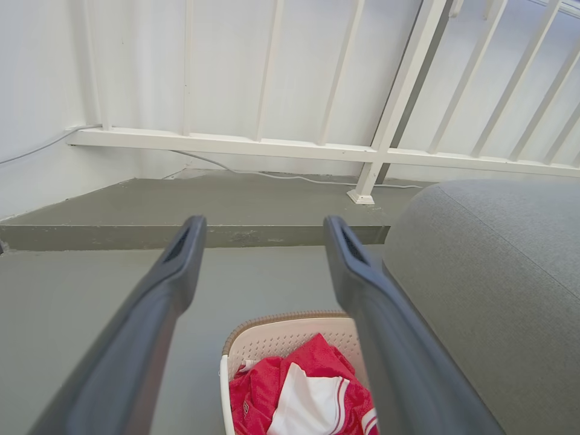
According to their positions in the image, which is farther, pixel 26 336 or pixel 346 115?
pixel 346 115

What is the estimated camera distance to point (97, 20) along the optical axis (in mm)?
559

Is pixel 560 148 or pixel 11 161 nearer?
pixel 11 161

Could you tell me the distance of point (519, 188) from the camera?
621mm

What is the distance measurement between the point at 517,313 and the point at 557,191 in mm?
322

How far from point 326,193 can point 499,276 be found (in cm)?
59.9

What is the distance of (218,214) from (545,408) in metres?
0.70

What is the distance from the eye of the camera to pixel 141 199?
2.525 feet

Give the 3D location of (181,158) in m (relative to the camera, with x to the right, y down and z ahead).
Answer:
(-0.362, -0.197, 0.951)

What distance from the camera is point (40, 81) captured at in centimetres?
52.6

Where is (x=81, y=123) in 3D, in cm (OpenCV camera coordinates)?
(-49.5, -22.4, 63.9)

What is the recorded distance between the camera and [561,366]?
39.9 cm

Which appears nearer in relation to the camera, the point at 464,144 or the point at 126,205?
the point at 126,205

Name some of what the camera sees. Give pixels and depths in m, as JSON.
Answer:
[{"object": "basket", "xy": [285, 338], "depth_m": 0.511}]

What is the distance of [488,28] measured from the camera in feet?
2.65

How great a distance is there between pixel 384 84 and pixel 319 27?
311 mm

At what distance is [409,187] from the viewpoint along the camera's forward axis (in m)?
1.20

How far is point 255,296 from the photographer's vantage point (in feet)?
2.23
